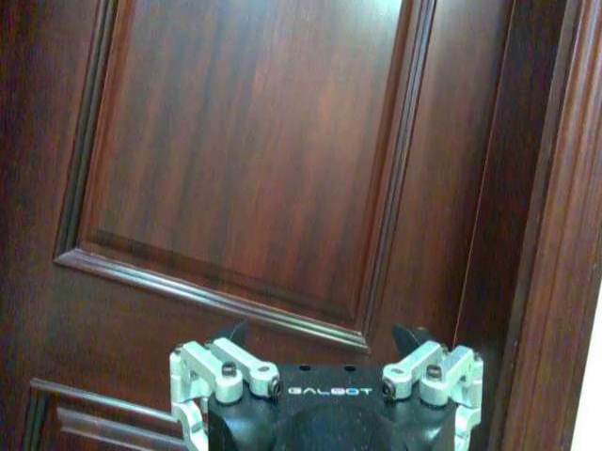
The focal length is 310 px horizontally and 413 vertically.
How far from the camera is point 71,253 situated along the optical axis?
15.35 inches

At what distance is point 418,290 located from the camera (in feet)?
1.378

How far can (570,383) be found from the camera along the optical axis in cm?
31.2

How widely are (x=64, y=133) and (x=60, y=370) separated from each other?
22.8 centimetres

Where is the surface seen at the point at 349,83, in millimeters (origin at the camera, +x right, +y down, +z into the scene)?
(59, -149, 417)

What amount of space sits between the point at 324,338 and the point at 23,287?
389 mm

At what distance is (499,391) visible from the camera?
335mm

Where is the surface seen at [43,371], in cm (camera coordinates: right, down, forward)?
(-33.6, 13.7, 38.8)

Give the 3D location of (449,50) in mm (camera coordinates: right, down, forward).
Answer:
(198, -186, 423)

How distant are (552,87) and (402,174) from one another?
176 millimetres

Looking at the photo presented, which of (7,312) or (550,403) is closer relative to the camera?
(550,403)

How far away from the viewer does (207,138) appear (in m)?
0.405

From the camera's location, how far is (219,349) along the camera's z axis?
0.494 ft

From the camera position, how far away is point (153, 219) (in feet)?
1.313

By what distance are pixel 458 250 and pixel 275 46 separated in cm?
32.7

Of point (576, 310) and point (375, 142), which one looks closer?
point (576, 310)

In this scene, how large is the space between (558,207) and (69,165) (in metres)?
0.578

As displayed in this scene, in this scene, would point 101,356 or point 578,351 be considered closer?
point 578,351

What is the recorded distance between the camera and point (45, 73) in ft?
1.268

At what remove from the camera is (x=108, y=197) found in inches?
15.61

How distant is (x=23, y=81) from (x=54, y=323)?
0.234 m
